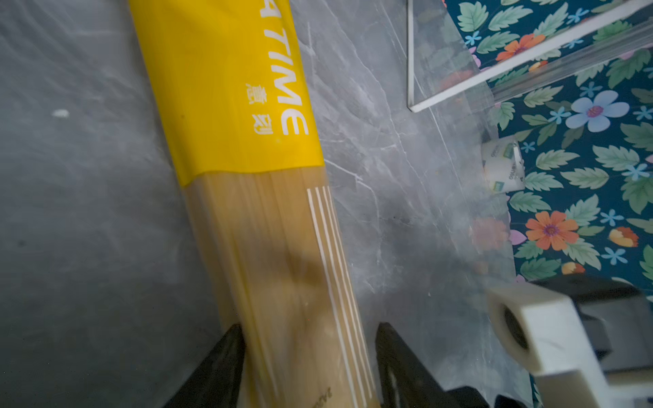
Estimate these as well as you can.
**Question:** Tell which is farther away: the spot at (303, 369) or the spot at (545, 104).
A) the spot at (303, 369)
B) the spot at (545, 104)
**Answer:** B)

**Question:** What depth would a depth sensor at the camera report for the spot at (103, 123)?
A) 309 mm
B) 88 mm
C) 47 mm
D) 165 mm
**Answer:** B)

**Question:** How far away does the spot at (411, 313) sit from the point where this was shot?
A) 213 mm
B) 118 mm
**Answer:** A)

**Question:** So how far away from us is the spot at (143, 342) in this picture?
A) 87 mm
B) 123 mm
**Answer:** A)

